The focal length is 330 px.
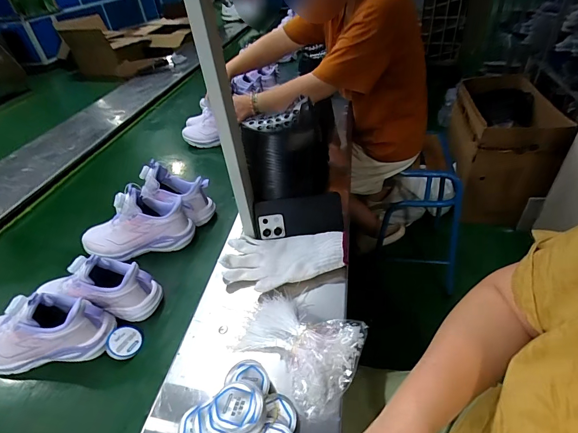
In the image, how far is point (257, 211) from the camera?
613 mm

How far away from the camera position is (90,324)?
0.484m

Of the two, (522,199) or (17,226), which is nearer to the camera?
(17,226)

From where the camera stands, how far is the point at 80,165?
3.143 ft

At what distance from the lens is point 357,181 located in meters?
1.130

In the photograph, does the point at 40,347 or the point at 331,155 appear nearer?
the point at 40,347

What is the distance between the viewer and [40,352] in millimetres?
475

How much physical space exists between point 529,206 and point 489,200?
0.178m

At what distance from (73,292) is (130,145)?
72.5 cm

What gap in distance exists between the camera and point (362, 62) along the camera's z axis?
2.689 ft

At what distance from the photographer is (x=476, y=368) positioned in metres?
0.299

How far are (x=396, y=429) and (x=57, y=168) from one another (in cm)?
103.4

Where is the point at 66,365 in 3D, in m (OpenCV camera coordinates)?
(-0.328, 0.220, 0.500)

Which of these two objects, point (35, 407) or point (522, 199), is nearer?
point (35, 407)

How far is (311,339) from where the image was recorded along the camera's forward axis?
1.443ft

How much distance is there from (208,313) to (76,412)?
206 mm

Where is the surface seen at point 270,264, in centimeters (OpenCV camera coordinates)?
(-3.1, 8.1, 57.1)

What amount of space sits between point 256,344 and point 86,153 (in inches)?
34.47

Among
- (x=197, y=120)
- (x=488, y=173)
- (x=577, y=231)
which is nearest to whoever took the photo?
(x=577, y=231)

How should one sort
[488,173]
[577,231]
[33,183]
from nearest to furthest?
[577,231], [33,183], [488,173]

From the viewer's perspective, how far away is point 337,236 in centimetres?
56.7

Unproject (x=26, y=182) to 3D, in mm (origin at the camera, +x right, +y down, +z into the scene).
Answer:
(-684, -88, 886)

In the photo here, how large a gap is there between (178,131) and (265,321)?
932mm
